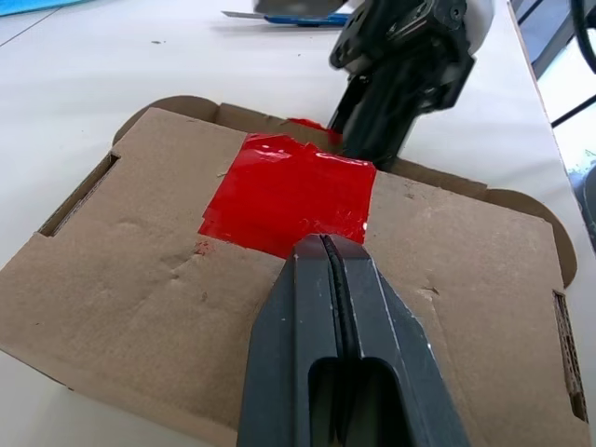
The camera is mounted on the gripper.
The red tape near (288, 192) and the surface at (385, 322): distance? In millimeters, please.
about 65mm
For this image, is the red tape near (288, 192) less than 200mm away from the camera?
yes
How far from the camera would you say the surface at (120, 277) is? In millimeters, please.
about 95mm
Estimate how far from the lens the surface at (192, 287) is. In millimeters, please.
about 95mm
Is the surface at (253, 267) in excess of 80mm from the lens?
yes
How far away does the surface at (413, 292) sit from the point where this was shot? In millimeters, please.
about 103mm
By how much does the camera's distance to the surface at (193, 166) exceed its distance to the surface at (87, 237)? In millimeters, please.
about 22mm
